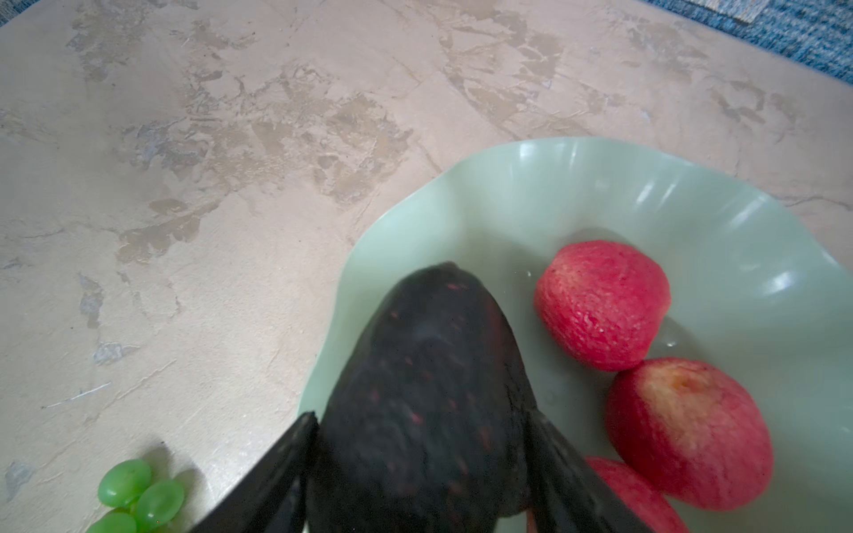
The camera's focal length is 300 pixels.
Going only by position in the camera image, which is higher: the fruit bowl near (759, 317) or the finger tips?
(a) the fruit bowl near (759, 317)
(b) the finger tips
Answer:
(a) the fruit bowl near (759, 317)
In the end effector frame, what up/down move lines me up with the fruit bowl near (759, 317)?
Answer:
up 0.005 metres
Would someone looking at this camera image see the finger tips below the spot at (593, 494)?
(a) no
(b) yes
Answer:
(a) no
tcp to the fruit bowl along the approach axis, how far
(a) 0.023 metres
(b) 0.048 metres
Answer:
(b) 0.048 metres
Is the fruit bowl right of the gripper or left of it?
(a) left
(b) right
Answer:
(b) right
